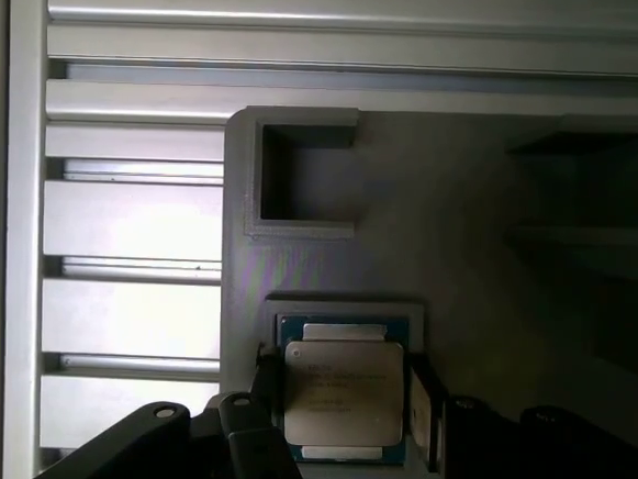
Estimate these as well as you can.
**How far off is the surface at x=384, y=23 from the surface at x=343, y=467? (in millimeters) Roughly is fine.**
The real-world distance between the surface at x=343, y=467 and the surface at x=384, y=23 is approximately 169 millimeters.

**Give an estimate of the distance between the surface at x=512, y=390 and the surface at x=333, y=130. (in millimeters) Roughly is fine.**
The distance from the surface at x=512, y=390 to the surface at x=333, y=130 is 121 millimeters.

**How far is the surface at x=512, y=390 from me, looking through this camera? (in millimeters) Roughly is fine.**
The surface at x=512, y=390 has a depth from the camera of 168 millimeters.

